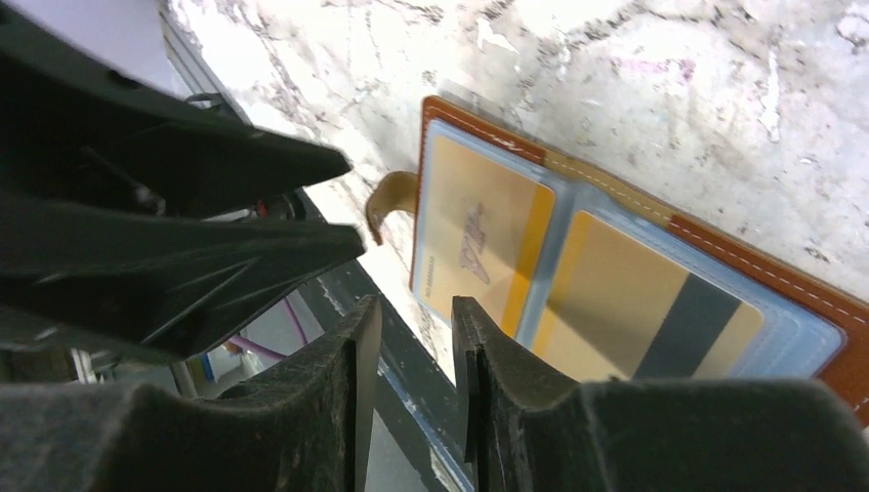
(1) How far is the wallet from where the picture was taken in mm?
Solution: 127 millimeters
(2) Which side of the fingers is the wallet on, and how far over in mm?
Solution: 61 millimeters to the right
